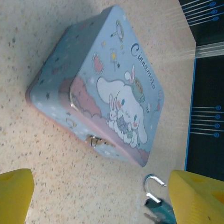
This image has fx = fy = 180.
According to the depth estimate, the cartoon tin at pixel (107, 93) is 183 mm from the camera.
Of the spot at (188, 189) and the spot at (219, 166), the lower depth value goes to the spot at (188, 189).
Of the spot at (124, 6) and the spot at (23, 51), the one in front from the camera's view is the spot at (23, 51).
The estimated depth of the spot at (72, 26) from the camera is 222 mm.
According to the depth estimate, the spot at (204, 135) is 765 mm from the camera.
